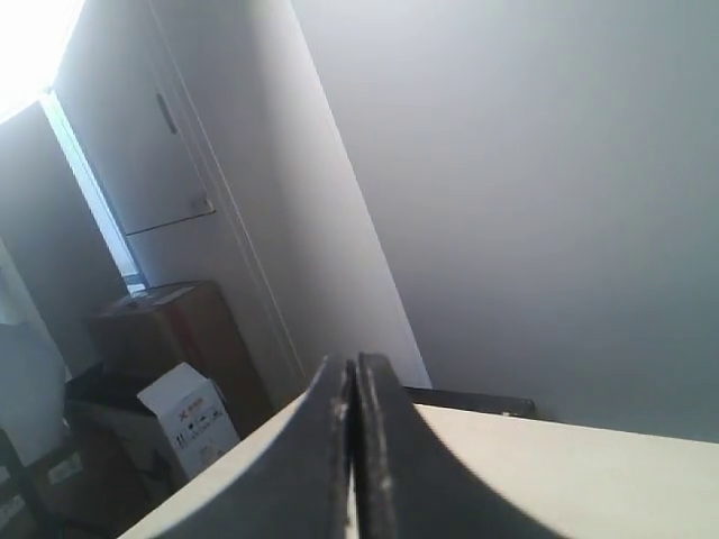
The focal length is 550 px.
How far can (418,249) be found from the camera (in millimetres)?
1276

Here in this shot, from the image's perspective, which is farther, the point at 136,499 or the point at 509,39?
the point at 136,499

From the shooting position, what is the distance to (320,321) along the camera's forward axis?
1725mm

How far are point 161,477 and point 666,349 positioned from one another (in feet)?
5.310

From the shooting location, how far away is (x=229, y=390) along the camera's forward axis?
2.061 metres

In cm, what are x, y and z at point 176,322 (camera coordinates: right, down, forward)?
(-63.6, 26.8, 195.2)

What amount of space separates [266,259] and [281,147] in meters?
0.424

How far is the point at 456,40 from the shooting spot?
3.333ft

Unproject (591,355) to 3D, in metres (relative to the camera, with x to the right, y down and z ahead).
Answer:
(0.451, 0.210, 1.077)

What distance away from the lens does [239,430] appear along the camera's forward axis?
2.030 metres

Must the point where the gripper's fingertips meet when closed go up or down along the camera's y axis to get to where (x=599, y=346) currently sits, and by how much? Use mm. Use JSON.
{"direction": "down", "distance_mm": 157}

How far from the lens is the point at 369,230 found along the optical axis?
1418mm

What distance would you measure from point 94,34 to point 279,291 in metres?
1.140

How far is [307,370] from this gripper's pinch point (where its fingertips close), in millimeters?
1806

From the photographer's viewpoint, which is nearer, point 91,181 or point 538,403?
point 538,403

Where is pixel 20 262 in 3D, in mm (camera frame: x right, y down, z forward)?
(-1451, 67, 2406)

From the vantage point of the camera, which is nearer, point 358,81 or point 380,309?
point 358,81

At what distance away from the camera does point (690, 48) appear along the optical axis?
2.591 ft

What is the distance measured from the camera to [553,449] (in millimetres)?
776

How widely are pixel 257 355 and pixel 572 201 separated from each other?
1.405 meters

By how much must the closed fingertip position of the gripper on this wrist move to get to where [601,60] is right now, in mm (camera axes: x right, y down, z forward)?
(380, -323, 750)

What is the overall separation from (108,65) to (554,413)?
1851mm

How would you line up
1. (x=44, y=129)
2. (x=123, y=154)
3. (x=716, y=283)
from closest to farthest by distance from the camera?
(x=716, y=283)
(x=123, y=154)
(x=44, y=129)

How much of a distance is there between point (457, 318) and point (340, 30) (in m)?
0.687

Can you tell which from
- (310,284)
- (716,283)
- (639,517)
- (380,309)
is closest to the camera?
(639,517)

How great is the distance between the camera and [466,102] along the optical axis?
104.9 centimetres

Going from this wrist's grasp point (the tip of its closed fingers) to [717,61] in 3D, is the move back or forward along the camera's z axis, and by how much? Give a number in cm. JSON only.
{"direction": "forward", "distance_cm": 65.4}
